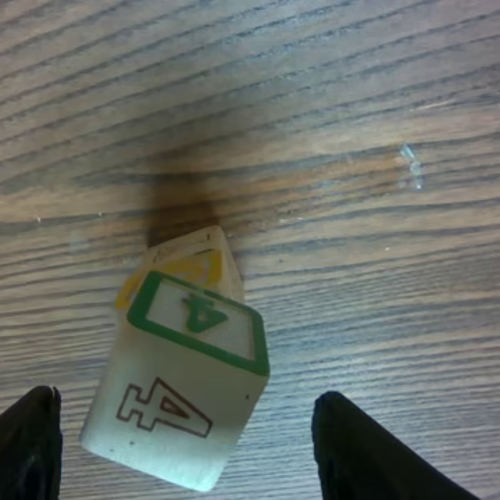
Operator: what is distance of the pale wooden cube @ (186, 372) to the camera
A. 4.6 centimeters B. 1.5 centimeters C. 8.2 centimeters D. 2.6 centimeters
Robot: C
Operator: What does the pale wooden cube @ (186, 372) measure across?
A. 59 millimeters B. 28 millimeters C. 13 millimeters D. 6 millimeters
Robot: B
